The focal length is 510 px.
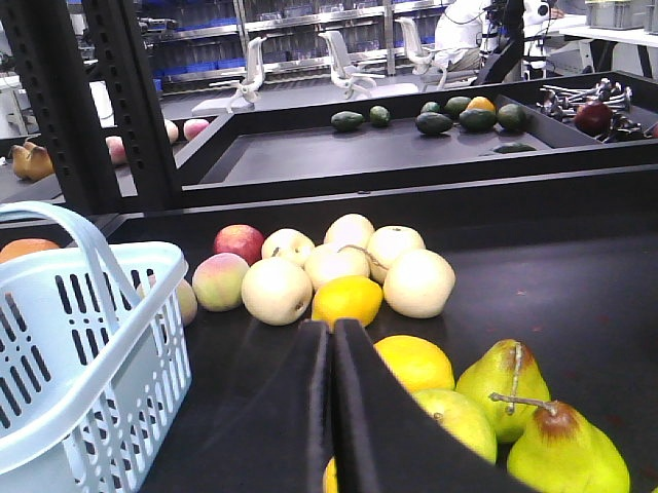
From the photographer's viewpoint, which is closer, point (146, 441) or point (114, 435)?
point (114, 435)

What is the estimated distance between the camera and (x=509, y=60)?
7.575 feet

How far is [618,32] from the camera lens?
240.0 cm

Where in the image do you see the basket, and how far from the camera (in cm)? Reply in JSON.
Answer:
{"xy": [72, 340], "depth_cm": 54.9}

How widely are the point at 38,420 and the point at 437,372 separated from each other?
0.300m

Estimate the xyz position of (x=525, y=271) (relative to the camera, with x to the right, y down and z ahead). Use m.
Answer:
(0.262, 0.054, 0.669)

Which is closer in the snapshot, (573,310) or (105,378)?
(105,378)

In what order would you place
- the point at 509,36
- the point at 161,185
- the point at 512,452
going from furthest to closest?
1. the point at 509,36
2. the point at 161,185
3. the point at 512,452

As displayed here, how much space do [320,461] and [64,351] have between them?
0.568m

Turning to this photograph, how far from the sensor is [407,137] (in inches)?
53.15

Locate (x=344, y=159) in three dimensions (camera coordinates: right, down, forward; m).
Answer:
(0.046, -0.171, 1.224)

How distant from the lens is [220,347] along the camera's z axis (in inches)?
23.45

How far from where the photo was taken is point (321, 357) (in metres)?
0.096

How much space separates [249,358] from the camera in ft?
1.876

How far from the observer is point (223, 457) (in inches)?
2.56

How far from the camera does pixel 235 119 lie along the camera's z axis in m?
1.554

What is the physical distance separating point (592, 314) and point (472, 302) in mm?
129

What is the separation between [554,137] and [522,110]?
158mm
